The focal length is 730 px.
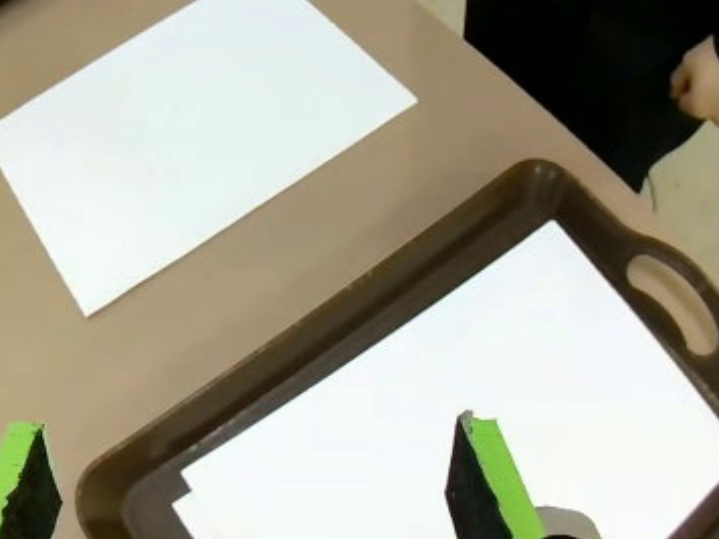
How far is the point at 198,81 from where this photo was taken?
0.564 m

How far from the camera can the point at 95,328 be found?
47.6 centimetres

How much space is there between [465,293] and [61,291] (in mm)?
280

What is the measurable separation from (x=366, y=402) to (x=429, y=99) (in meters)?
0.242

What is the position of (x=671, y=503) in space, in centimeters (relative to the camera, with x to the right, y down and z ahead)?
(20.1, 14.8, 41.9)

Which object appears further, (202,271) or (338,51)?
(338,51)

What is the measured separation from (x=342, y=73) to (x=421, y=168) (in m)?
0.108

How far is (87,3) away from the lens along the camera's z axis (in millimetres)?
608

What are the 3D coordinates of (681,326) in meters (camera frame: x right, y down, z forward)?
(0.221, 0.041, 0.466)

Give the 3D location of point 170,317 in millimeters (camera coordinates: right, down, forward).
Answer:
(-127, 34, 480)

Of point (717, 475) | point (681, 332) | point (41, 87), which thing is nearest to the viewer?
point (717, 475)

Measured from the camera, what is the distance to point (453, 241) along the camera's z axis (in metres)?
0.483

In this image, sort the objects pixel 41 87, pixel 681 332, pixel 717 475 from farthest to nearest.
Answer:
pixel 41 87 > pixel 681 332 > pixel 717 475

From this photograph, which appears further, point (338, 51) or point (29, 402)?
point (338, 51)

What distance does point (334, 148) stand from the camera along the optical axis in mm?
535

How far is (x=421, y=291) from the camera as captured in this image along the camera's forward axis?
1.570 ft

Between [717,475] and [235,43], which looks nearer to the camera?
[717,475]

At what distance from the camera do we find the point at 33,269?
1.621 ft

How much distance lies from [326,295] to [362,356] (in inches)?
2.00

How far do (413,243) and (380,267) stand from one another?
2.7cm

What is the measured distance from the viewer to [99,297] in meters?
0.485

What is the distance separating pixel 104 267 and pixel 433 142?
258 mm

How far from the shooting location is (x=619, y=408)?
44.6 cm
